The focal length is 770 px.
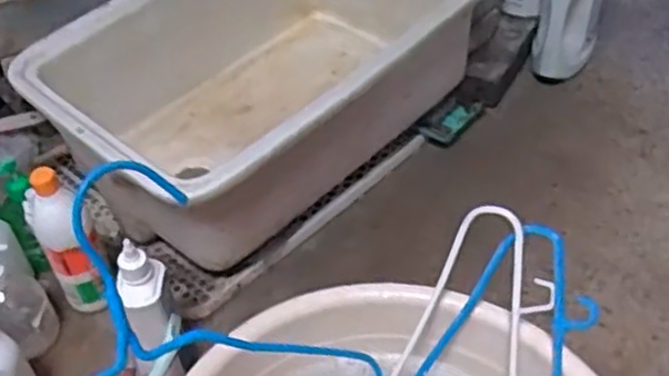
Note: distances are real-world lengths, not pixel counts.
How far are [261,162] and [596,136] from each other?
0.583 metres

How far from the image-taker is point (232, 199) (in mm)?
852

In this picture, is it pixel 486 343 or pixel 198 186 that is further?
pixel 198 186

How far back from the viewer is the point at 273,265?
1021 millimetres

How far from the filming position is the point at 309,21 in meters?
1.333

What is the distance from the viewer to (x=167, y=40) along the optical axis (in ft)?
3.763

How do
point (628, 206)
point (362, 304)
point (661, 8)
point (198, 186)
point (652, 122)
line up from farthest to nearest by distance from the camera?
point (661, 8) → point (652, 122) → point (628, 206) → point (198, 186) → point (362, 304)

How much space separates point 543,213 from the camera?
1088 mm

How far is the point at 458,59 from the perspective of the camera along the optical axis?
114.4 cm

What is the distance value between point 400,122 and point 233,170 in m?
0.340

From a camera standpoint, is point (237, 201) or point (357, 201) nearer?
point (237, 201)

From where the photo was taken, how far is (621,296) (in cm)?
97.4

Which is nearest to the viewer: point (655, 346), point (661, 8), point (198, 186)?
point (198, 186)

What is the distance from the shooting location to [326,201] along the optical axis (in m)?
1.080

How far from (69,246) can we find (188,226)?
15.8cm

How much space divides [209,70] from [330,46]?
0.205m

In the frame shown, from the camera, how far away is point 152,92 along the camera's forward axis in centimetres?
116.9

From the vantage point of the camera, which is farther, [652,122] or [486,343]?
[652,122]

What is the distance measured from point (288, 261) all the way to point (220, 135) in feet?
0.773

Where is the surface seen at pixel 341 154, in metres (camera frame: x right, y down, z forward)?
(0.008, -0.043, 1.011)

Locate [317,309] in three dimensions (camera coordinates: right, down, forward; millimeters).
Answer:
(-14, 99, 622)

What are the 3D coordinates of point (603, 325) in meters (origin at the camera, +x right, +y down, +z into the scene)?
(0.321, 0.165, 0.938)

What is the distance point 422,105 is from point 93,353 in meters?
0.567
